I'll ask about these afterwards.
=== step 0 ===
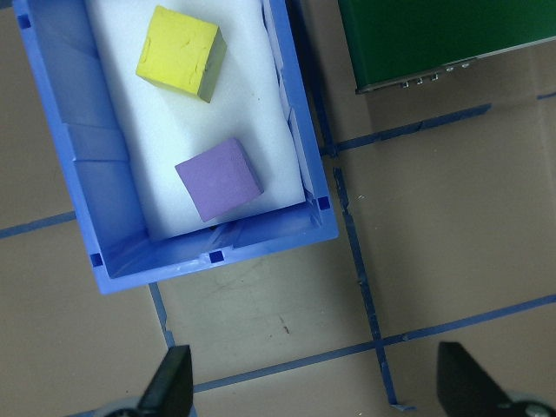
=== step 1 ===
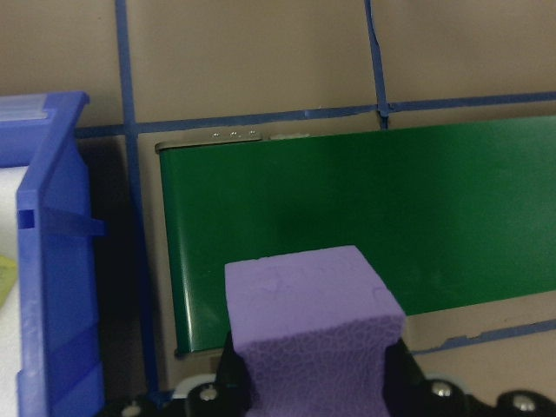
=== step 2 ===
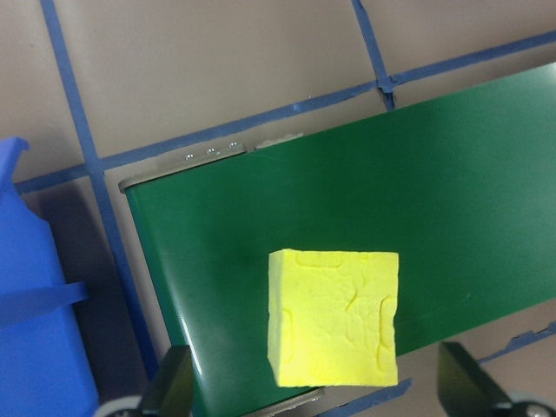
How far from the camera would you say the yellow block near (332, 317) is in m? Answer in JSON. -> {"estimate_m": 0.173}
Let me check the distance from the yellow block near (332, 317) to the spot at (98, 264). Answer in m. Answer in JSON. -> {"estimate_m": 0.205}
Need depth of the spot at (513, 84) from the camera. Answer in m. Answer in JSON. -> {"estimate_m": 0.265}
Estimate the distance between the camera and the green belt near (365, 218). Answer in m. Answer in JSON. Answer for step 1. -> {"estimate_m": 0.311}
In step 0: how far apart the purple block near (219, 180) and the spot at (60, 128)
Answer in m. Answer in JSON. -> {"estimate_m": 0.132}
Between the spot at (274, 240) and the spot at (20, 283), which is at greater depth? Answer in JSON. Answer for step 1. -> {"estimate": "spot at (274, 240)"}
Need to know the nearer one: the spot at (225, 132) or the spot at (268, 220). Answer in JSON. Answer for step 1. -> {"estimate": "spot at (268, 220)"}
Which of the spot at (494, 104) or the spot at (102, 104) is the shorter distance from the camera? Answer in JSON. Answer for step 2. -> {"estimate": "spot at (494, 104)"}
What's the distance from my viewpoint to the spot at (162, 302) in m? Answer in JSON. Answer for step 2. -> {"estimate_m": 0.238}
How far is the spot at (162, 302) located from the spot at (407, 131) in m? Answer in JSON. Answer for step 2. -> {"estimate_m": 0.185}
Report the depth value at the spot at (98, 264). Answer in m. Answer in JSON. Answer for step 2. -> {"estimate_m": 0.302}
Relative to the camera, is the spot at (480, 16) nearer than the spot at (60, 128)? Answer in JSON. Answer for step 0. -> {"estimate": false}
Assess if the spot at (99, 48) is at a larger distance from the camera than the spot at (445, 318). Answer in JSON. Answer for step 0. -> {"estimate": false}
